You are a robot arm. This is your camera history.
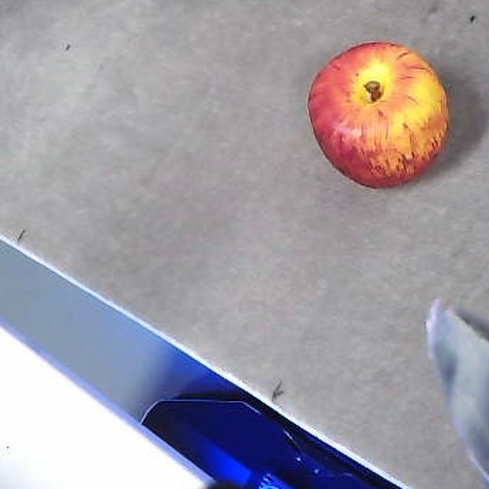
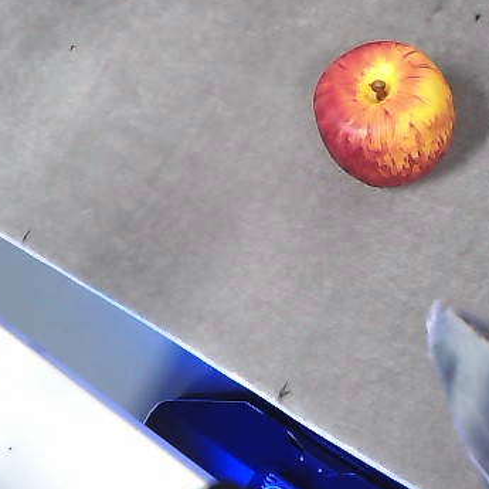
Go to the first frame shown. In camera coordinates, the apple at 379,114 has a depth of 31 centimetres.
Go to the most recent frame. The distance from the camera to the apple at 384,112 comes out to 31 centimetres.
